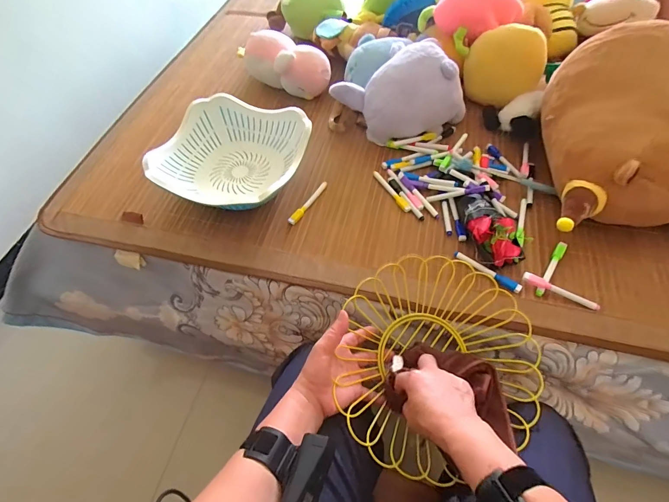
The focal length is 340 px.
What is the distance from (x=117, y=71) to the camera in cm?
152.7

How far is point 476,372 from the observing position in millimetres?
486

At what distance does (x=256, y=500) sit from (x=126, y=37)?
180.7 centimetres

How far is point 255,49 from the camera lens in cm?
80.7

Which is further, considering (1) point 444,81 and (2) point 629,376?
(1) point 444,81

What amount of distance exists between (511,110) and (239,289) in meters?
0.654

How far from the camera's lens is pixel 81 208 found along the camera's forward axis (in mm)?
674

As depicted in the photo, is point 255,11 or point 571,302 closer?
point 571,302

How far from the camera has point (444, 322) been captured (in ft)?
1.771

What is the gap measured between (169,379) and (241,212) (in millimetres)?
957

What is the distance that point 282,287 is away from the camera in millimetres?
587

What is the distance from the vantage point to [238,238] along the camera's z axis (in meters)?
0.625

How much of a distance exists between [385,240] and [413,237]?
0.168 feet

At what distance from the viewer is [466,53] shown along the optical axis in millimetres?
742

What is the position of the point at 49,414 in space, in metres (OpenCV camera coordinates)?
(-0.921, 0.527, 1.109)

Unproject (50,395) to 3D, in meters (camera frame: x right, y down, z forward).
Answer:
(-0.917, 0.467, 1.112)

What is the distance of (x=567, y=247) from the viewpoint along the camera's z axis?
572 mm

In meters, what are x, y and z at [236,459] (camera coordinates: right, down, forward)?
(-0.102, 0.215, 0.354)

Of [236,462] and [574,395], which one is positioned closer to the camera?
[236,462]

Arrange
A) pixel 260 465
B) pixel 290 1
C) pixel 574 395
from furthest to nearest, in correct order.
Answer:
1. pixel 290 1
2. pixel 574 395
3. pixel 260 465

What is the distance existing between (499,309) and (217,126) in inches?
24.99

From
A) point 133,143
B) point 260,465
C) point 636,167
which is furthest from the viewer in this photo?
point 133,143

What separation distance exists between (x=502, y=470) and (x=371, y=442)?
16.7cm
